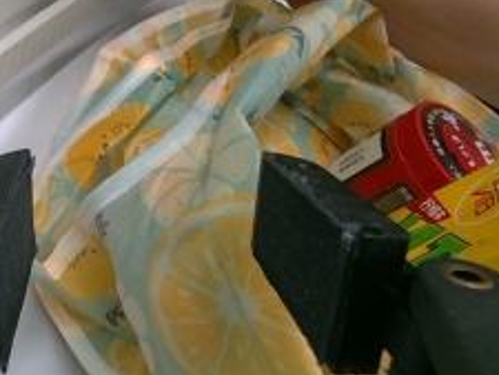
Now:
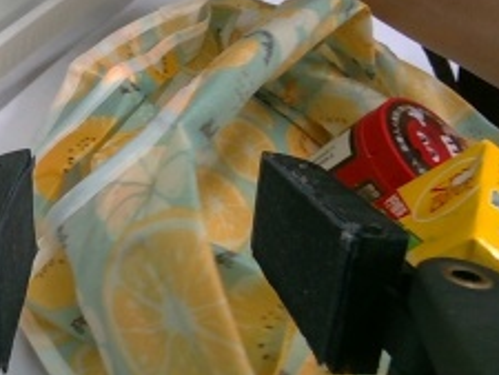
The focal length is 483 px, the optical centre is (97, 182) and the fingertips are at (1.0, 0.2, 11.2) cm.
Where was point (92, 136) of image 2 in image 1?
[125, 123]
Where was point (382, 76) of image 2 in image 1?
[401, 81]
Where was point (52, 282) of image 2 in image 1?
[85, 272]
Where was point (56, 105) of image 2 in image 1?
[85, 91]
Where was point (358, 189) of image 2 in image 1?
[389, 192]
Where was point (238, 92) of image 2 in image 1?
[279, 82]
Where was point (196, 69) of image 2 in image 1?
[215, 68]
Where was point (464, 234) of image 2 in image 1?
out of view
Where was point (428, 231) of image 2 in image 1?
[476, 234]
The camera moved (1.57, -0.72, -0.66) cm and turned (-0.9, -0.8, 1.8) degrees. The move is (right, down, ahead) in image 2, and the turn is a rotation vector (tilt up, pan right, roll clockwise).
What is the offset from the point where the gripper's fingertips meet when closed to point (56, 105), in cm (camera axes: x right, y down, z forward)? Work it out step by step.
Same point in image 1: (85, 91)
Lens distortion: small
With the camera's turn undone = (85, 91) rotated by (0.9, 0.8, -1.8) degrees = (89, 83)
Parallax in x = 89 − 56 = 33 px
Pixels from centre = 89 − 97 = -8 px
Depth = (focal length × move right − pixels from centre × move ahead) / parallax = (483 × 1.57 − (-8) × (-0.66)) / 33 = (758.31 − 5.28) / 33 = 753.03 / 33 = 22.8 cm
Right of the camera = (x − centre x) × depth / focal length = (56 − 97) × 22.8 / 483 = -1.9 cm
Down from the camera = (y − centre y) × depth / focal length = (105 − 182) × 22.8 / 483 = -3.6 cm
From the fingertips = (right, down, depth) − fingertips = (-1.9, -3.6, 22.8) − (1.0, 0.2, 11.2) = (-2.9, -3.8, 11.6) cm
Between the fingers? no
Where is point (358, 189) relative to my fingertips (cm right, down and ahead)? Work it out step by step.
Same point in image 1: (389, 192)
Lens distortion: small
With the camera's turn undone = (389, 192) rotated by (0.9, 0.8, -1.8) degrees = (398, 175)
Parallax in x = 398 − 358 = 40 px
Pixels from centre = 398 − 97 = 301 px
Depth = (focal length × move right − pixels from centre × move ahead) / parallax = (483 × 1.57 − 301 × (-0.66)) / 40 = (758.31 − (-198.66)) / 40 = 956.97 / 40 = 23.9 cm
Right of the camera = (x − centre x) × depth / focal length = (358 − 97) × 23.9 / 483 = 12.9 cm
Down from the camera = (y − centre y) × depth / focal length = (189 − 182) × 23.9 / 483 = 0.3 cm
From the fingertips = (right, down, depth) − fingertips = (12.9, 0.3, 23.9) − (1.0, 0.2, 11.2) = (11.9, 0.1, 12.7) cm
Between the fingers? no
